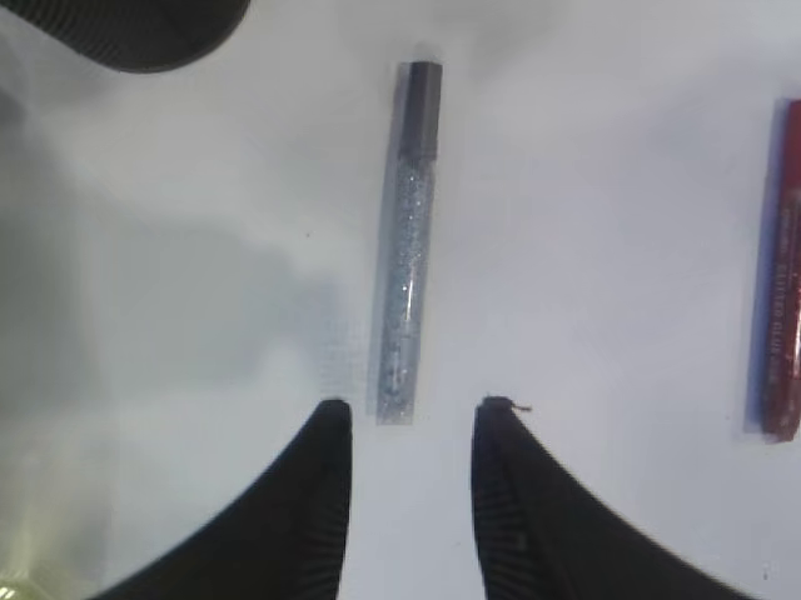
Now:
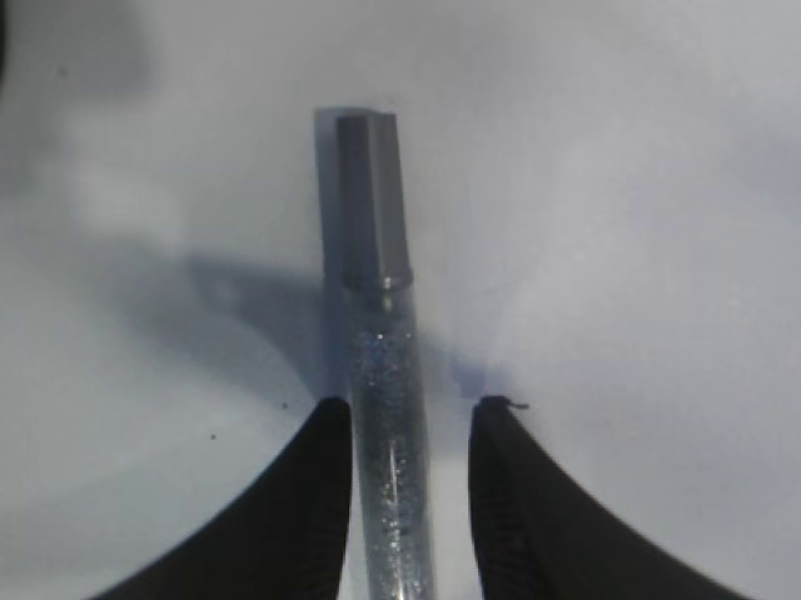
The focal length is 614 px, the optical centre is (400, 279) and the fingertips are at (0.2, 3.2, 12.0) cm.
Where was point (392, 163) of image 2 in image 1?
[437, 91]
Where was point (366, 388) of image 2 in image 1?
[402, 209]
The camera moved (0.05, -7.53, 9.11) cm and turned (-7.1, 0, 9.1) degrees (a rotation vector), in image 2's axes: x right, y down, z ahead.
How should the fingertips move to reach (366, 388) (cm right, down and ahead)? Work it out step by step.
Same point in image 1: (402, 209)
Lens distortion: small
Corrected for the turn = (402, 209) rotated by (7.1, 0, -9.1) degrees = (385, 131)
Shift in y = 131 - 388 = -257 px
Pixels from centre = 131 - 279 = -148 px
Depth = (focal length * move down - pixels from centre * move ahead) / shift = (614 * (-7.53) - (-148) * 9.11) / (-257) = (-4623.42 - (-1348.28)) / (-257) = -3275.14 / (-257) = 12.7 cm
Right of the camera = (x - centre x) * depth / focal length = (366 - 400) * 12.7 / 614 = -0.7 cm
Down from the camera = (y - centre y) * depth / focal length = (388 - 279) * 12.7 / 614 = 2.3 cm
Offset = (right, down, depth) - fingertips = (-0.7, 2.3, 12.7) - (0.2, 3.2, 12.0) = (-0.9, -0.9, 0.7) cm
Between the fingers? maybe
